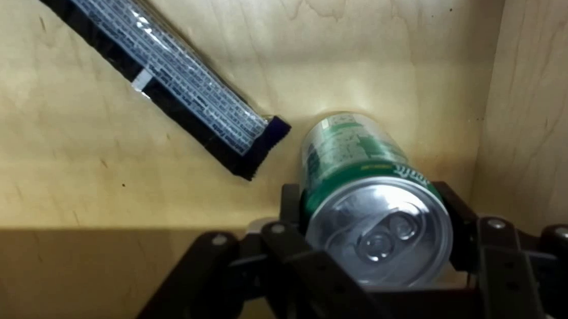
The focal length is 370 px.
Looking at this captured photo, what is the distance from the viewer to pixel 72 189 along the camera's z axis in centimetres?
25.0

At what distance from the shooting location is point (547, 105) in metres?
0.163

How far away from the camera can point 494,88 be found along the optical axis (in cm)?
21.1

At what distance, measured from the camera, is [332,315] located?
0.256 feet

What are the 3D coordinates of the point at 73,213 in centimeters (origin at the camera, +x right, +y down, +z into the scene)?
(-14.2, 3.7, 25.7)

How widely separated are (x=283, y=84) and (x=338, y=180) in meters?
0.101

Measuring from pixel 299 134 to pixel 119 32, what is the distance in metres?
0.110

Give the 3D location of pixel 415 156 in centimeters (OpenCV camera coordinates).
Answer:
(8.3, -0.2, 23.3)

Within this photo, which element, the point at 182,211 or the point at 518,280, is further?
the point at 182,211

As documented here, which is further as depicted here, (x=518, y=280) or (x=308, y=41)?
(x=308, y=41)

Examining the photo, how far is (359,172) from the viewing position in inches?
5.26

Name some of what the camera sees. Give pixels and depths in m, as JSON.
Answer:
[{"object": "wooden side wall", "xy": [543, 111], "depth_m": 0.166}, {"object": "green cylindrical metal can", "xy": [371, 203], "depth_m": 0.130}, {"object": "flat black-and-grey wrapped bar", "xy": [165, 70], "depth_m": 0.196}]

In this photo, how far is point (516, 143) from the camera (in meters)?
0.188

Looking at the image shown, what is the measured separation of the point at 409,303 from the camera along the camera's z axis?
90 millimetres

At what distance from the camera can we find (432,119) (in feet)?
0.734

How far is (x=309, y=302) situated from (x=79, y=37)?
204 millimetres

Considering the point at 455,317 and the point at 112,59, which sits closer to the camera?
the point at 455,317

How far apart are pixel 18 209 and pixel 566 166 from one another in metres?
0.316
